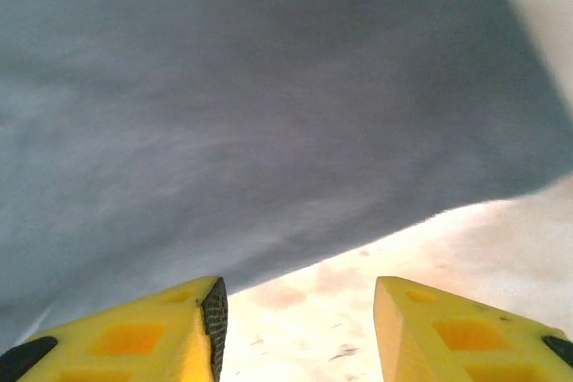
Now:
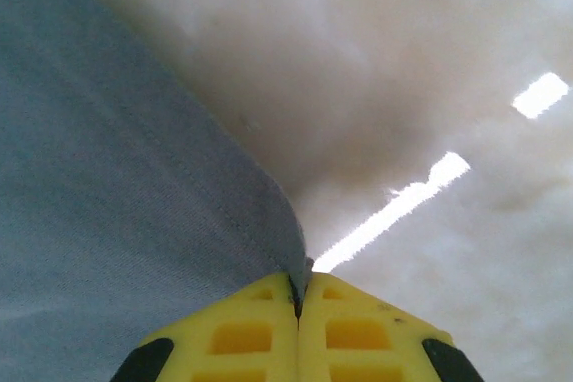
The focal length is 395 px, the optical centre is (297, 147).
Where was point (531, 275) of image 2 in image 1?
out of view
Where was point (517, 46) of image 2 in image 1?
out of view
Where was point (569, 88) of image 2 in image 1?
out of view
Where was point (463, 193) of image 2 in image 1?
out of view
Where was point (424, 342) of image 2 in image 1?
on the gripper
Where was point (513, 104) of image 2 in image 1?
out of view
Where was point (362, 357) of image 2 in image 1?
on the gripper
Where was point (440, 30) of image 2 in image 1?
out of view
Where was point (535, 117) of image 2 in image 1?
out of view
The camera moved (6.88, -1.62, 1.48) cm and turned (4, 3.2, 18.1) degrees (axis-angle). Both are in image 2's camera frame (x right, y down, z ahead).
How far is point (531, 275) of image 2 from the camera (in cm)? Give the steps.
Same point in image 1: out of view, so can't triangulate
Depth by eye ≈ 11.9 cm
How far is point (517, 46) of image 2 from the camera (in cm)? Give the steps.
Same point in image 1: out of view, so can't triangulate
Depth by eye ≈ 9.7 cm
